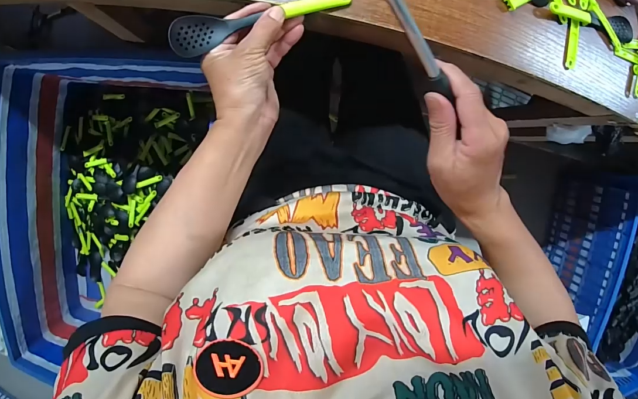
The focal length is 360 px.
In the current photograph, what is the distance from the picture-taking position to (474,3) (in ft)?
1.057

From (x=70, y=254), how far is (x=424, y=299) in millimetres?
1217

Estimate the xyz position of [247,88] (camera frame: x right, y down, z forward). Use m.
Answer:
(-0.061, -0.093, 0.291)

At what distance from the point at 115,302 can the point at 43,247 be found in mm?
851

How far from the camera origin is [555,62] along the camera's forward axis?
34.1cm

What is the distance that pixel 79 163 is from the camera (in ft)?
2.991

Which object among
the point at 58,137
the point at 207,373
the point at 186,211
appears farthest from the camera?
the point at 58,137

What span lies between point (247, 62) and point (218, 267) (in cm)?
17.2

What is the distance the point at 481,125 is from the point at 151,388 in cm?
28.2

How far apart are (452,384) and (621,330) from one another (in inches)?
63.05

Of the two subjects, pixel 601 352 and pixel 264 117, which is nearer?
pixel 264 117

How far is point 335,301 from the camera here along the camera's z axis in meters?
0.235

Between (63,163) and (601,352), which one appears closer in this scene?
(63,163)

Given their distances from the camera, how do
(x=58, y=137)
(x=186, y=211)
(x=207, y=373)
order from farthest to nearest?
(x=58, y=137) → (x=186, y=211) → (x=207, y=373)

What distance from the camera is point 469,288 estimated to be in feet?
0.830

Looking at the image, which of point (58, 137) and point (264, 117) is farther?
point (58, 137)

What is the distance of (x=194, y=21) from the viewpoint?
11.63 inches

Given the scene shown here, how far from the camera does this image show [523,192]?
1.139m

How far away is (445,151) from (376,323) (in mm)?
141

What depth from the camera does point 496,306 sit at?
240 mm

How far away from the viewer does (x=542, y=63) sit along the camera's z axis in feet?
1.112

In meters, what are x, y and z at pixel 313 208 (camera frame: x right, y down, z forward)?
(-0.005, 0.009, 0.356)

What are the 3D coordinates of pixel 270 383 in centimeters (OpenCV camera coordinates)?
(-2.6, 10.2, 17.9)
